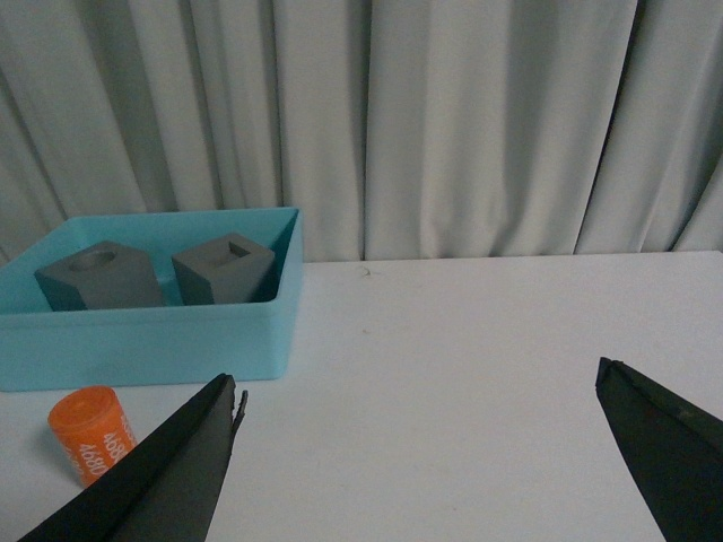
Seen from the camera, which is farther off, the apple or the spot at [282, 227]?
I can't answer that: there isn't an apple in the photo.
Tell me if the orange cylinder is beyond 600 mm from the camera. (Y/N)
N.
